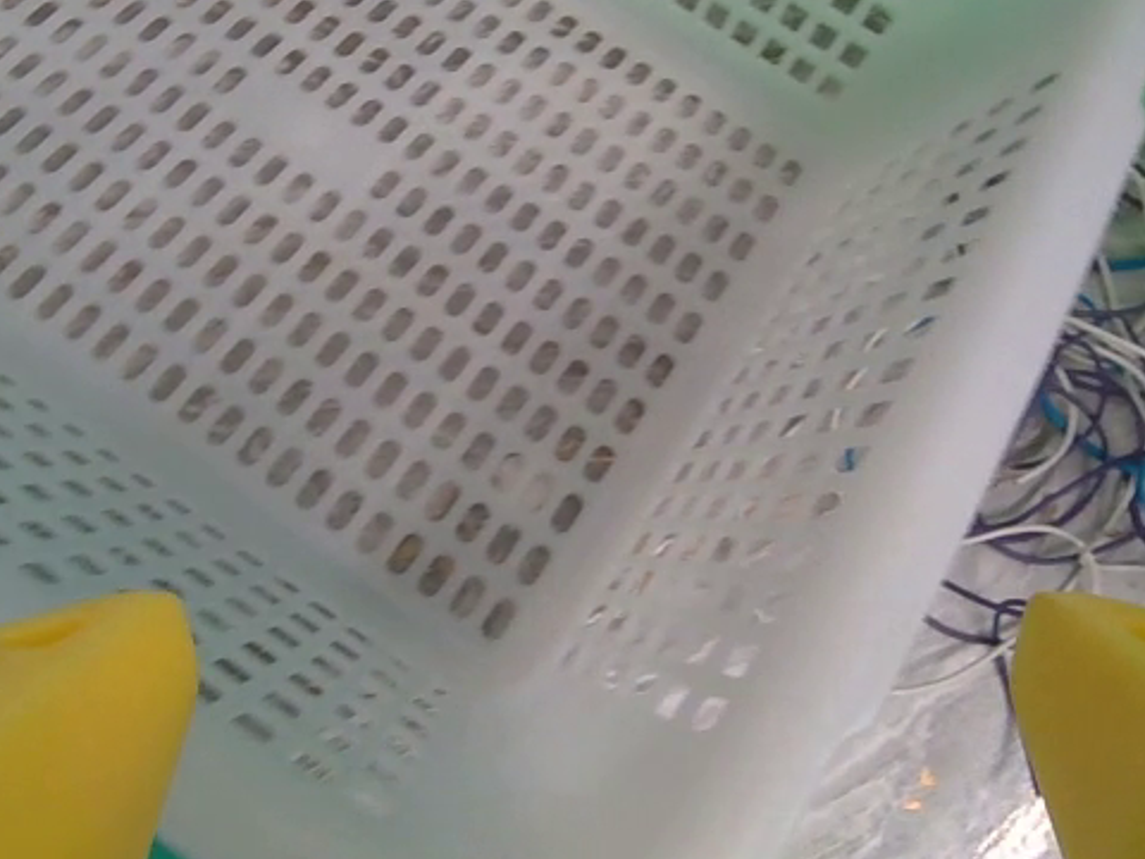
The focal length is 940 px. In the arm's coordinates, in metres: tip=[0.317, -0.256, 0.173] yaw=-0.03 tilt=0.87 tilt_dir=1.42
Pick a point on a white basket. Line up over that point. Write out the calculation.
White basket: pixel (468, 204)
Going straight down, the gripper lands at: (518, 681)
Error right in the image ~ -0.019 m
Error up in the image ~ 0.128 m
Image right, in the arm's axes = (cos(yaw), sin(yaw)) = (cos(-0.03), sin(-0.03)) = (1.000, -0.030)
Image up, in the arm's axes = (-sin(yaw), cos(yaw)) = (0.030, 1.000)
Move = error right * image right + error up * image up = -0.019 * (1.000, -0.030) + 0.128 * (0.030, 1.000) = (-0.015, 0.129) m
New position = tip + move = (0.317, -0.256) + (-0.015, 0.129) = (0.302, -0.127) m
Length of the move = sqrt((-0.015)**2 + 0.129**2) = 0.130 m
Lined up to begin with (within 0.02 m)? 0.130 >= 0.02, so no
